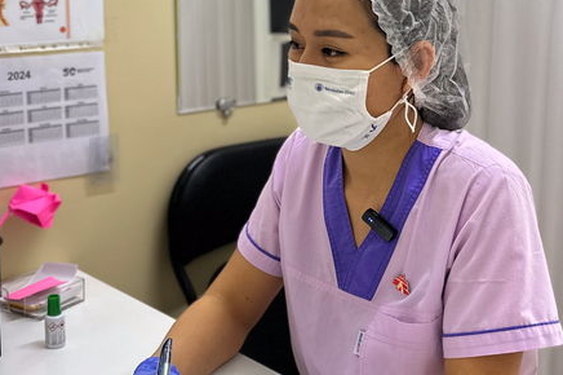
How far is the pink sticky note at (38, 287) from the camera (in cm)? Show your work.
Endpoints: (5, 299), (64, 280)
Actual size ≈ 11.1 cm
Apparent size = √((64 - 5)² + (299 - 280)²) = 62 px
Focal length ≈ 920 px
Distance = focal length · actual size / apparent size = 920 · 11.1 / 62 = 164.7 cm
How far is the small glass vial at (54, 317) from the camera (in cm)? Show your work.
Endpoints: (53, 292), (55, 350)
Actual size ≈ 9.2 cm
Apparent size = √((55 - 53)² + (350 - 292)²) = 58 px
Distance = focal length · actual size / apparent size = 920 · 9.2 / 58 = 145.9 cm
